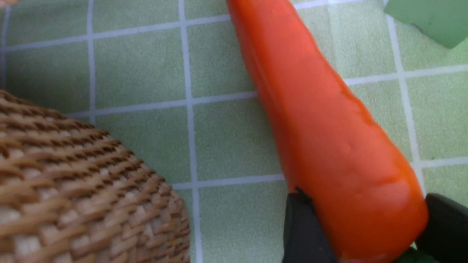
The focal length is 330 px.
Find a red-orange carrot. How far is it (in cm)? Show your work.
Pixel: (328, 138)
Opposite edges: (278, 153), (356, 97)
Size in pixels = sqrt((356 - 278)^2 + (153 - 97)^2) = 96 px
Physical size: about 3.2 cm
Depth = focal length * physical size / size in pixels = 330 * 3.2 / 96 = 11.0 cm
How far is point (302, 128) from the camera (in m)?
0.104
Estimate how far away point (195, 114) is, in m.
0.152
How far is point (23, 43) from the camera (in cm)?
16.6
